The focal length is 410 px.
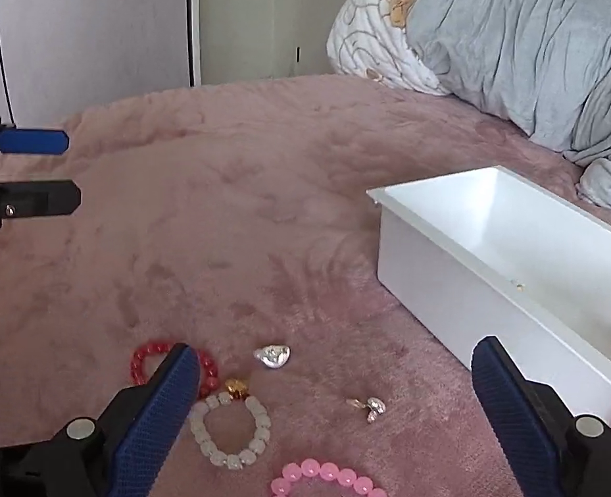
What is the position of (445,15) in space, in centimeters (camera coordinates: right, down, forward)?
(31.9, -54.5, 79.1)

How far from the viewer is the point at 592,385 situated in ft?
0.590

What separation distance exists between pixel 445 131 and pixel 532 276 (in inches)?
18.10

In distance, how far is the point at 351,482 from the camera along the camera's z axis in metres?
0.228

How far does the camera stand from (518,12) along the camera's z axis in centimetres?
69.0

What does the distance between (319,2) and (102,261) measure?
7.822 ft

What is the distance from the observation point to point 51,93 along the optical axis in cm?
147.7

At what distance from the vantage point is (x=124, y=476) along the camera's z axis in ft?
0.215

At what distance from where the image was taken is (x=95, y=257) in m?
0.415

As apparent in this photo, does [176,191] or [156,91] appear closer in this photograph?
[176,191]

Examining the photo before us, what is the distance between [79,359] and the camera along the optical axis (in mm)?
308

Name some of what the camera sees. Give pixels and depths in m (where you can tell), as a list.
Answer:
- white bin (477, 297): 0.266 m
- ring (368, 407)
- gold charm (237, 388): 0.295 m
- silver pendant (274, 357): 0.322 m
- red bead bracelet (138, 359)

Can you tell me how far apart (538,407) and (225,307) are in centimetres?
32.3

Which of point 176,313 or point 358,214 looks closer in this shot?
point 176,313

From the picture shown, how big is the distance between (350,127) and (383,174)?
6.54 inches

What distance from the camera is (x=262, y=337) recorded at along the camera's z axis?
0.343 meters

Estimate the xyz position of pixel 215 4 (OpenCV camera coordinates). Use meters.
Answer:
(-0.591, -1.502, 2.150)
